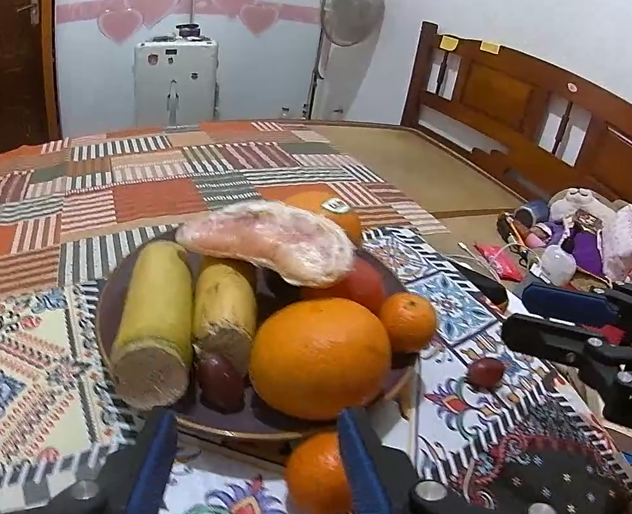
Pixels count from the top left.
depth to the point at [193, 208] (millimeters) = 743
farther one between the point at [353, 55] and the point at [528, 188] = point at [353, 55]
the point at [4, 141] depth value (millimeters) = 1893
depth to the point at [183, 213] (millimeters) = 717
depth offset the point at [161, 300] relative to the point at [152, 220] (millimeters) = -506
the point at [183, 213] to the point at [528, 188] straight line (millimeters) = 1173
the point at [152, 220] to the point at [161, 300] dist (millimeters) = 562
